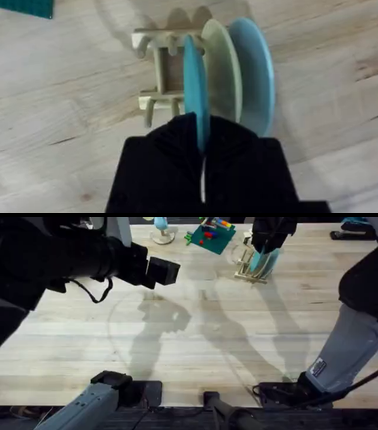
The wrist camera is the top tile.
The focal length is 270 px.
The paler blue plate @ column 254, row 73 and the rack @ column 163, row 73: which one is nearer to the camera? paler blue plate
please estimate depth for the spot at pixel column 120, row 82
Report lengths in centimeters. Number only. 30.6
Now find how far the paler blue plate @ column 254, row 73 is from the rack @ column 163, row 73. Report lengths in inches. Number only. 4.3
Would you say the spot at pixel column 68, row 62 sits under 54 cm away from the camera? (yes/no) yes
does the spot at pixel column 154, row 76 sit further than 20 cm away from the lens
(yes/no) yes
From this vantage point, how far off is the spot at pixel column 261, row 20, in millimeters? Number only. 290
